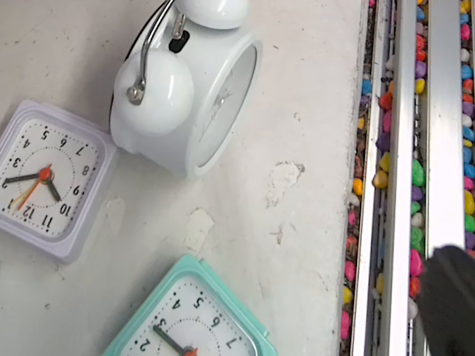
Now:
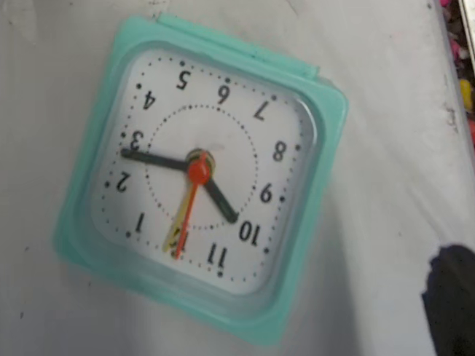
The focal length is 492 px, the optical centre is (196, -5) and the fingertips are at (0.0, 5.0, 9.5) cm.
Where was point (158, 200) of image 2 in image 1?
out of view
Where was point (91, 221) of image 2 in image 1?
out of view
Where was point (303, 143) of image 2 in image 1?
out of view
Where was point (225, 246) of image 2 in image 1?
out of view
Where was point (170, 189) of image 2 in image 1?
out of view
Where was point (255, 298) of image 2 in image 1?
out of view
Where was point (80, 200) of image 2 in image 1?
[121, 343]
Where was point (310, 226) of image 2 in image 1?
out of view
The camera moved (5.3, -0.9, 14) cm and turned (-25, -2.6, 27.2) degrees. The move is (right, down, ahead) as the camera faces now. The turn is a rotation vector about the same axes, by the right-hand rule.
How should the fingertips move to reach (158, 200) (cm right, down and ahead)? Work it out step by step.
Same point in image 1: out of view, so can't triangulate
Depth by eye: about 12.7 cm
Right of the camera: about -1.0 cm
Down from the camera: about 5.0 cm
From the fingertips = (right, down, depth) - fingertips = (-1.0, 5.0, 12.7) - (0.0, 5.0, 9.5) = (-1.0, 0.0, 3.2) cm
Between the fingers? no
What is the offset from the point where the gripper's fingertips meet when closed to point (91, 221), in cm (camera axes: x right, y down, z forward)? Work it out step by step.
Same point in image 1: out of view, so can't triangulate
Depth by eye: about 12.8 cm
Right of the camera: about -2.7 cm
Down from the camera: about 5.5 cm
From the fingertips = (right, down, depth) - fingertips = (-2.7, 5.5, 12.8) - (0.0, 5.0, 9.5) = (-2.7, 0.5, 3.3) cm
Between the fingers? no
